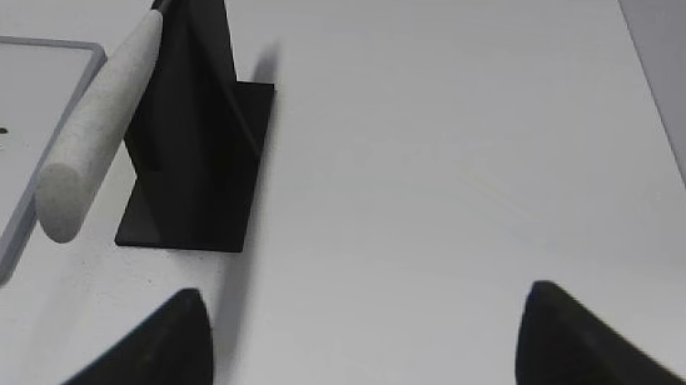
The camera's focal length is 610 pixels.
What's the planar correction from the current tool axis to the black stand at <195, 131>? 98 mm left and 36 mm down
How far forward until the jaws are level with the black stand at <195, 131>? about 252 mm
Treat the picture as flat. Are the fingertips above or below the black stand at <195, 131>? below
